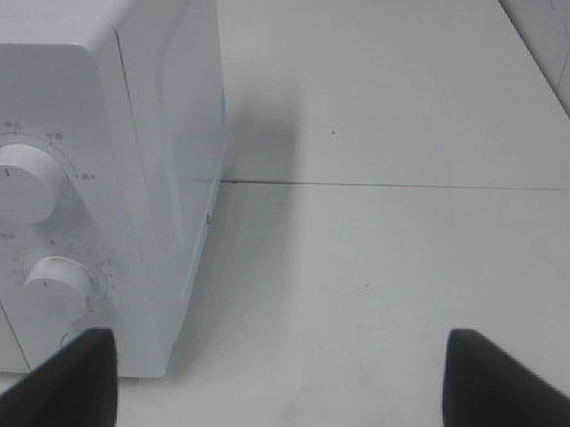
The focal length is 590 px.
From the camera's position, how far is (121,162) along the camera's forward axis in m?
0.301

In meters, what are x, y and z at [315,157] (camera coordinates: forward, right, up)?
(0.644, 0.034, 0.061)

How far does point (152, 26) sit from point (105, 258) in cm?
13.8

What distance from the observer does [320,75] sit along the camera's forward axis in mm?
801

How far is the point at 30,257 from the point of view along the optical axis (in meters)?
0.341

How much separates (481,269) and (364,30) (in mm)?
529

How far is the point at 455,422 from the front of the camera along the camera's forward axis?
11.6 cm

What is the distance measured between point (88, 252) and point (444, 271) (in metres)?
0.299

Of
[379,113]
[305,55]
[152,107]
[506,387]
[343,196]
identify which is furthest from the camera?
[305,55]

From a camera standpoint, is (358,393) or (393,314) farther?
(393,314)

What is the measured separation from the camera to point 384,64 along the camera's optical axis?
81.9 centimetres

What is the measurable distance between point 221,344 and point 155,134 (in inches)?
6.81

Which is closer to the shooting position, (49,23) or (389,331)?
(49,23)

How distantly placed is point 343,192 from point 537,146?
0.229 metres

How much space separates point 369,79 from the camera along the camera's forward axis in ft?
2.587

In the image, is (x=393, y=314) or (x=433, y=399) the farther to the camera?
(x=393, y=314)

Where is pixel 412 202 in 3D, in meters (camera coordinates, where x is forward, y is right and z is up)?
(0.581, 0.124, 0.010)

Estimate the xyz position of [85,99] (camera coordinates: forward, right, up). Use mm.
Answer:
(276, -93, 53)

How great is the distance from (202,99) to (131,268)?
0.198 meters

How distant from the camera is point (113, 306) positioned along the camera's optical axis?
0.362 meters

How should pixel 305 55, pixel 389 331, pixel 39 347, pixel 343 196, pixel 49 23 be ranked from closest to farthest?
pixel 49 23 → pixel 39 347 → pixel 389 331 → pixel 343 196 → pixel 305 55

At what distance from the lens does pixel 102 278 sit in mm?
348

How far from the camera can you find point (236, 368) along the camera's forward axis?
429mm
